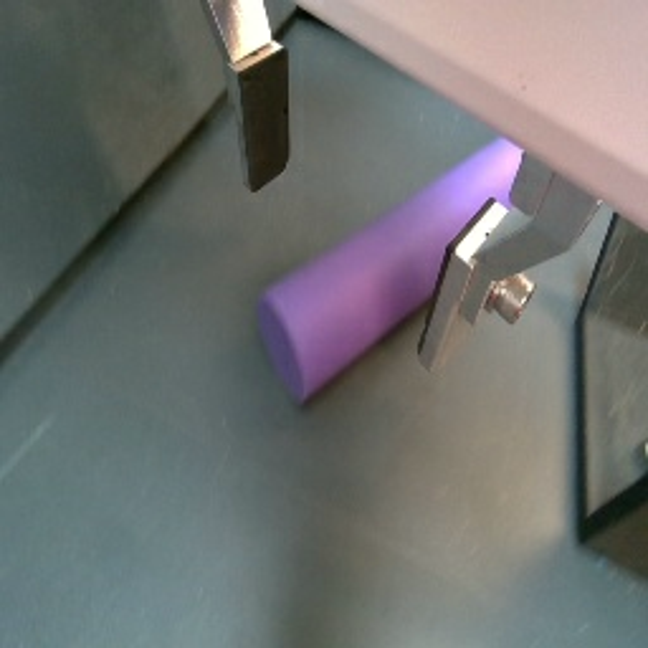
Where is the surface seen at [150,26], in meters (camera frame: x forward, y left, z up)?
(0.202, 0.085, 0.116)

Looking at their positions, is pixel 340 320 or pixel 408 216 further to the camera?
pixel 408 216

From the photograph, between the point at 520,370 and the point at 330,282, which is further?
the point at 520,370

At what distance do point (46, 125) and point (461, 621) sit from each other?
0.208 metres

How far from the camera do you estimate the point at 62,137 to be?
167 millimetres

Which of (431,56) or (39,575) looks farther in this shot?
(39,575)

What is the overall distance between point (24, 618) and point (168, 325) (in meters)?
0.084

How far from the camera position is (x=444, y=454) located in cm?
14.4

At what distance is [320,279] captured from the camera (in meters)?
0.136

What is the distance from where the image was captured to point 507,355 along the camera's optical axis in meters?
0.166

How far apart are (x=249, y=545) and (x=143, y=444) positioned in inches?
1.84

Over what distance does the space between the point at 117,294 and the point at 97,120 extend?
0.062 metres

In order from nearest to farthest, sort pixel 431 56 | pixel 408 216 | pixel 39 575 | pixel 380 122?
pixel 431 56, pixel 39 575, pixel 408 216, pixel 380 122

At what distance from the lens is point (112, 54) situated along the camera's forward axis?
0.186 metres

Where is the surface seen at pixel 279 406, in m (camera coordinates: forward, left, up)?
(0.149, 0.014, -0.022)

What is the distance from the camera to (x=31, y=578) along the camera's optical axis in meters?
0.117

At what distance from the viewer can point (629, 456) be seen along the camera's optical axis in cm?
14.0

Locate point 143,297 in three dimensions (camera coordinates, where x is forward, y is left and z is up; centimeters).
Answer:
(16.9, 7.4, 0.9)

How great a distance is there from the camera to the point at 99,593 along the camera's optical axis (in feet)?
0.382

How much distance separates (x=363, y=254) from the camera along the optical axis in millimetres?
143

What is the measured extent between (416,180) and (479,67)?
16.1 cm

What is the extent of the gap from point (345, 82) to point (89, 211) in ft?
0.561

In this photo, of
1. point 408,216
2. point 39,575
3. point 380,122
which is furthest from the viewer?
point 380,122
